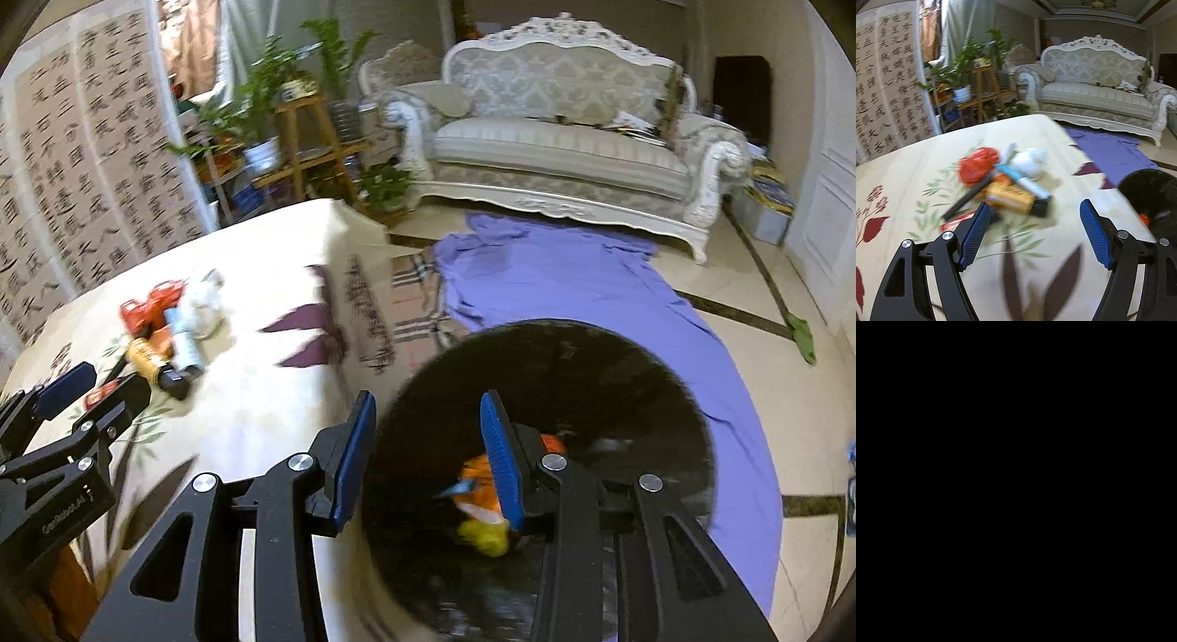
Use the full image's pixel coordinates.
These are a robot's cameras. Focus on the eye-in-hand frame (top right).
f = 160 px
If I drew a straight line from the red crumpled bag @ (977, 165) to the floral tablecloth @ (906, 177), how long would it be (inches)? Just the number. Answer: 7.6
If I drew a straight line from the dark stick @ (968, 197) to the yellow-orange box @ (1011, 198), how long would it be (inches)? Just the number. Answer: 2.3
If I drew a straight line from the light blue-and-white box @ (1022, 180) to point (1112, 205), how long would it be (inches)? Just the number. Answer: 4.7
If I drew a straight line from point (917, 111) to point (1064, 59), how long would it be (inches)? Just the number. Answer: 74.1
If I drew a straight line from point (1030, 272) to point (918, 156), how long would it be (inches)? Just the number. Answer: 13.6
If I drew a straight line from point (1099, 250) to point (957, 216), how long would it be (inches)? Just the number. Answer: 6.7
